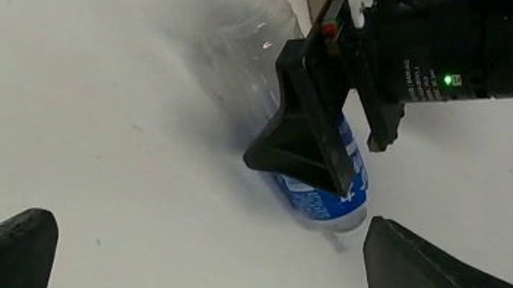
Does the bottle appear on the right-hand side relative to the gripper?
yes

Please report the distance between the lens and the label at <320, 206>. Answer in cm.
41.8 cm

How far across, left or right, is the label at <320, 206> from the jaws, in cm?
7.0 cm right

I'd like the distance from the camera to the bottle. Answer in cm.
38.2 cm

